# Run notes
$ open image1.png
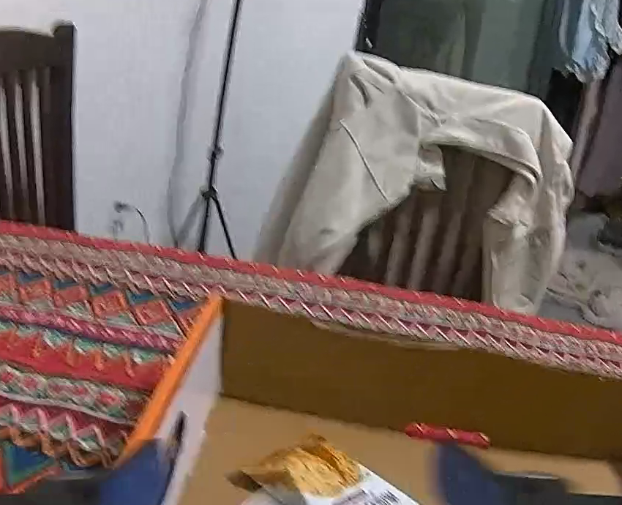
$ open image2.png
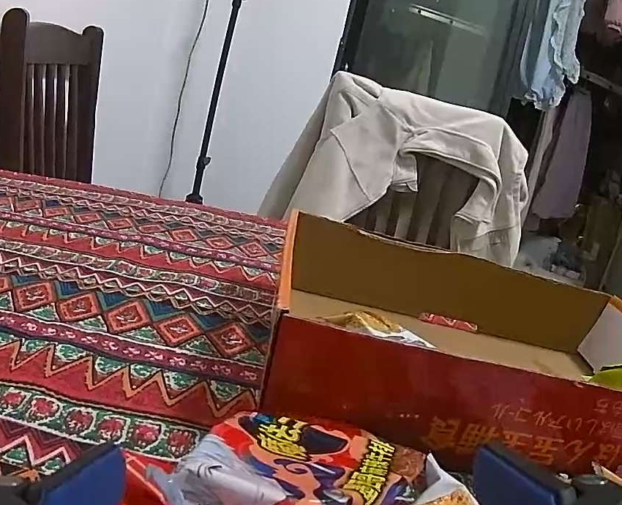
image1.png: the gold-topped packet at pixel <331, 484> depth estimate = 26 cm.
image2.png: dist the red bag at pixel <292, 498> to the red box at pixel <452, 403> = 14 cm.
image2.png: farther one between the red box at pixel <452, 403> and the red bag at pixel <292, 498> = The red box.
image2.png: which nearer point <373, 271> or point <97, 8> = Point <373, 271>.
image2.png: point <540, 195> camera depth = 326 cm.
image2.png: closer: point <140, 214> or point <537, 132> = Point <140, 214>.
